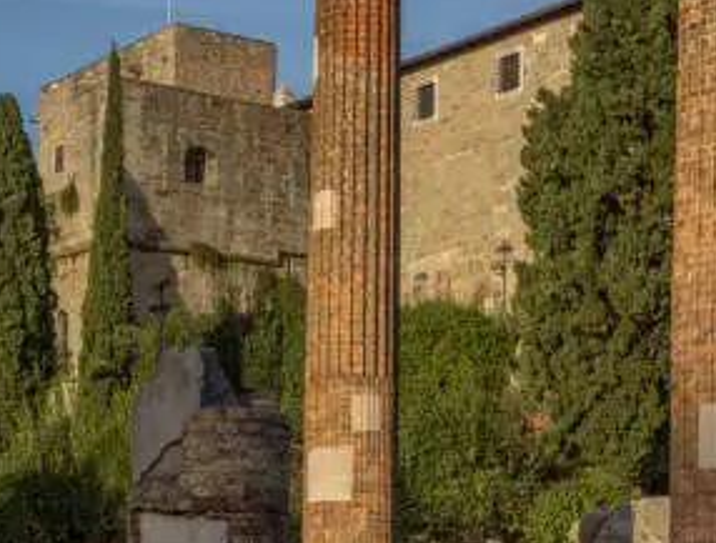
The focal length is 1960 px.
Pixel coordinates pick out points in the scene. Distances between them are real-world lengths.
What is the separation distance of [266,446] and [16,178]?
82.3 ft

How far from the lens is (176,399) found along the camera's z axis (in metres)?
9.85

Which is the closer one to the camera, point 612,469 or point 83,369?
point 612,469

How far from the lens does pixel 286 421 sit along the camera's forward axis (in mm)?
10107

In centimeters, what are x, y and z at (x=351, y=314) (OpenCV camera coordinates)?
(-5, 31, 1431)

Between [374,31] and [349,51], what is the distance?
250 millimetres

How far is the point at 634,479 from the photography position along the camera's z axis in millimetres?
24410

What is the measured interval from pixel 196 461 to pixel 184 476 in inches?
3.8

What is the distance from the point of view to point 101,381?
3193 centimetres

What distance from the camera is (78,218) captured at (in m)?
36.2

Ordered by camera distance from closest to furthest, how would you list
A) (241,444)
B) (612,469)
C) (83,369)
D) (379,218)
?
1. (241,444)
2. (379,218)
3. (612,469)
4. (83,369)

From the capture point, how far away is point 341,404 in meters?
14.2

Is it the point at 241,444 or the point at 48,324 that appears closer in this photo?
the point at 241,444

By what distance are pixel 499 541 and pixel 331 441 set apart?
37.5 feet

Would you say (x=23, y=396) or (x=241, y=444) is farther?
(x=23, y=396)

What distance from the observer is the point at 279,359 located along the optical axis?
3221cm

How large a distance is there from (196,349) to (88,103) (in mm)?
26464

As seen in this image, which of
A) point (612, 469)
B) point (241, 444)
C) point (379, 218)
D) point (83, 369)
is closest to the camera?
point (241, 444)

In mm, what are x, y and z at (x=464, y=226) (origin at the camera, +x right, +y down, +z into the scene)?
(1840, -782, 33939)

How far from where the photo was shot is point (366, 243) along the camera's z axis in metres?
14.4

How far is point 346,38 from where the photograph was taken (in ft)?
47.7

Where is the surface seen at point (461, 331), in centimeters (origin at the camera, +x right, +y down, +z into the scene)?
(159, 91, 3005)

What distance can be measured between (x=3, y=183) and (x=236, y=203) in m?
4.94
